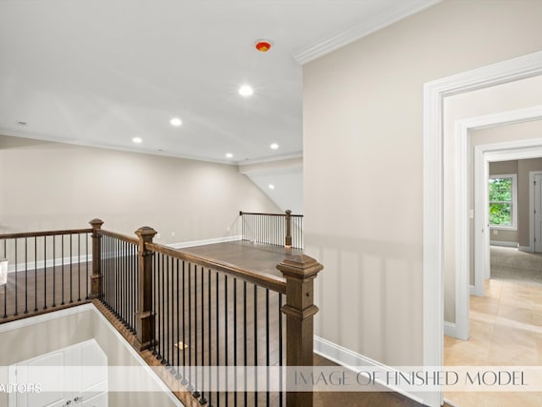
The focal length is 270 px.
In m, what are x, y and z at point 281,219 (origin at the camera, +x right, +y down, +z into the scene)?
(0.30, 0.49, 8.05)

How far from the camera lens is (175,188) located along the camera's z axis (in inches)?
266

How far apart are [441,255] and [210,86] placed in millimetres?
2676

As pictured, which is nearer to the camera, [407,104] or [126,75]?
[407,104]

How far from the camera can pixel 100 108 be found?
11.4 ft

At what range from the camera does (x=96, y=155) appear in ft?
17.8

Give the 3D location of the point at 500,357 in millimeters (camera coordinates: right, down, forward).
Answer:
(1958, 1322, 2357)

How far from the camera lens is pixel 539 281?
4527 mm

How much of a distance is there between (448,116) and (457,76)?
149cm

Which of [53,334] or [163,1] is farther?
[53,334]

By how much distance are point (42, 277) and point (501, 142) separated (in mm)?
7223

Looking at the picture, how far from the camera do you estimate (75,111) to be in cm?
359

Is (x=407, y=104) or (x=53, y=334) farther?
(x=53, y=334)

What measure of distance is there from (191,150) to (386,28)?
5123 millimetres

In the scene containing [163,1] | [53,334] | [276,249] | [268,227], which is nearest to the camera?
[163,1]

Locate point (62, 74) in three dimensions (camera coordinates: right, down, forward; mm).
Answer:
(-2085, -1282, 2556)

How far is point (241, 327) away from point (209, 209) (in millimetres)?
5125

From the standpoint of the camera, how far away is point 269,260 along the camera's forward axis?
5.59m

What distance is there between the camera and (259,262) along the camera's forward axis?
5.42m

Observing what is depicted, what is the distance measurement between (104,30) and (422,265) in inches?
111

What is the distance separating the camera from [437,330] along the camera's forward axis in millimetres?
1726

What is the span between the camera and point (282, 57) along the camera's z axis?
2405mm

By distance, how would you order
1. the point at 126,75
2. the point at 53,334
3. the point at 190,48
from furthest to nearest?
the point at 53,334 → the point at 126,75 → the point at 190,48
